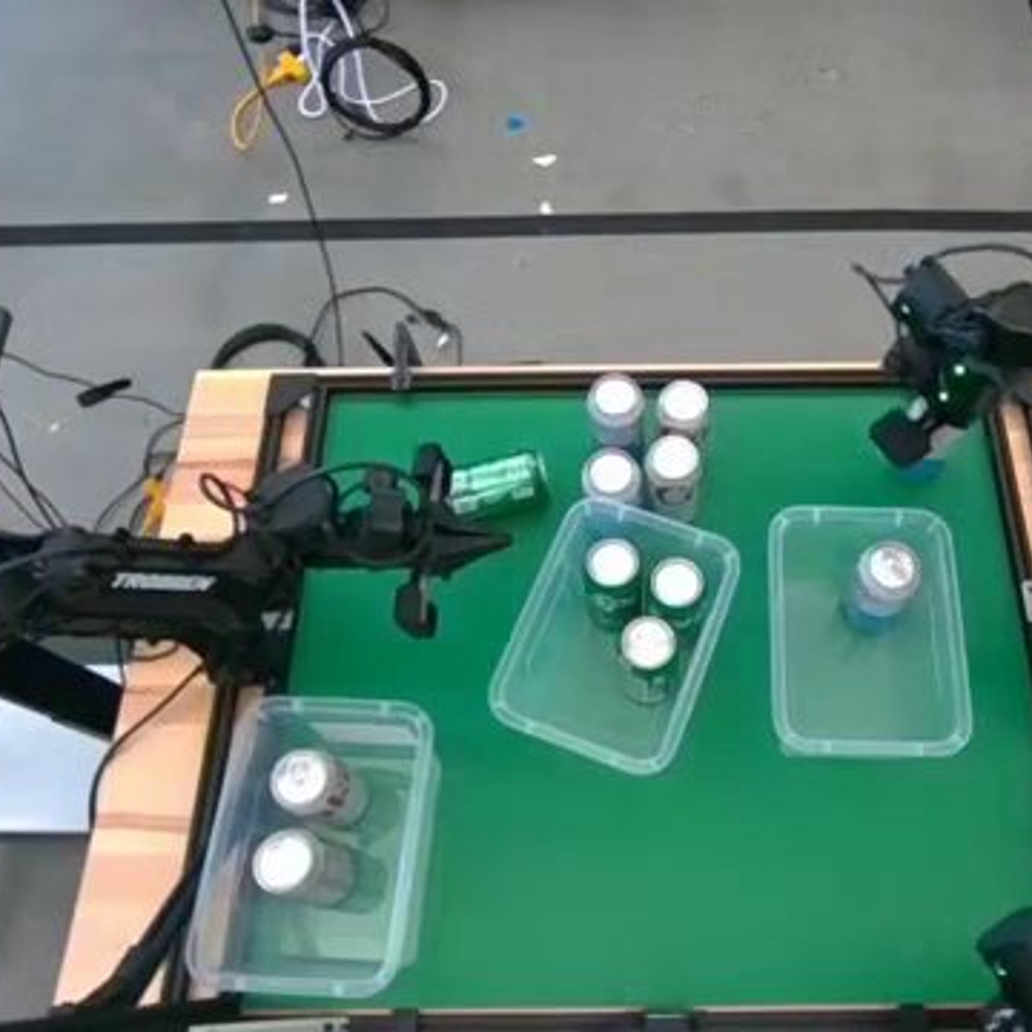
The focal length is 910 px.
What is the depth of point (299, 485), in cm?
81.3
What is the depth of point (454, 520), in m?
0.88
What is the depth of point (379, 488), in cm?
82.7
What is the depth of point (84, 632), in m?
0.79
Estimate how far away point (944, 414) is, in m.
0.98
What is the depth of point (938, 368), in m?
0.95
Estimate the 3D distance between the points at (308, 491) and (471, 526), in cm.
15.3
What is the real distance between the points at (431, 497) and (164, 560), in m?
0.24
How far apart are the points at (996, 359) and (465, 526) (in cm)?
52.1
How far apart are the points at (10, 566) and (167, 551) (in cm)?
11.4
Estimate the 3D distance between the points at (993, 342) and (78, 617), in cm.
83.4
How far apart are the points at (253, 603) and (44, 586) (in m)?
0.19
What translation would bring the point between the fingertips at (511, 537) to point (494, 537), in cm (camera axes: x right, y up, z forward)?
-1.6, 0.0, -0.7
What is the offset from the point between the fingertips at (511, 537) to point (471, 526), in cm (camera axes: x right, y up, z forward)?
-3.8, 1.1, -0.4
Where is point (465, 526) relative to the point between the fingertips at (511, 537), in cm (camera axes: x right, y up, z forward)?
-4.4, 1.1, -0.5
